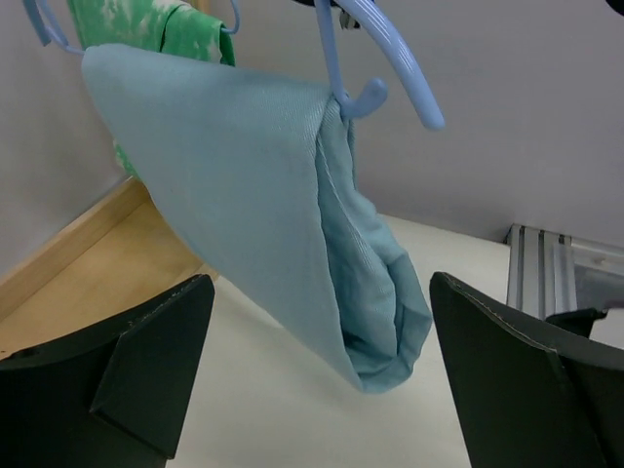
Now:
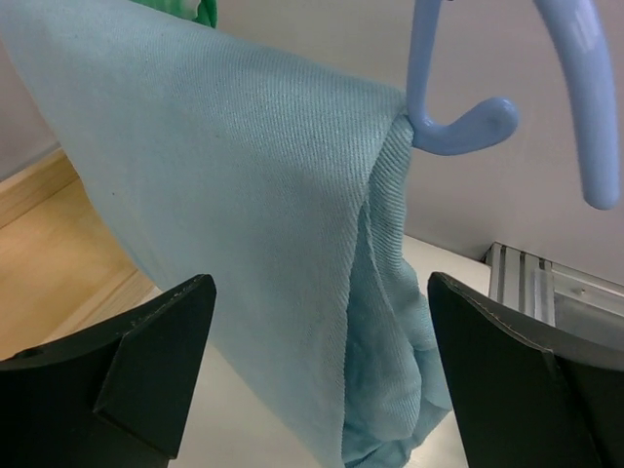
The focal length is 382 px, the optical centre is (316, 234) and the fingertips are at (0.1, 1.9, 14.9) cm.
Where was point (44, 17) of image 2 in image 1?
[118, 74]
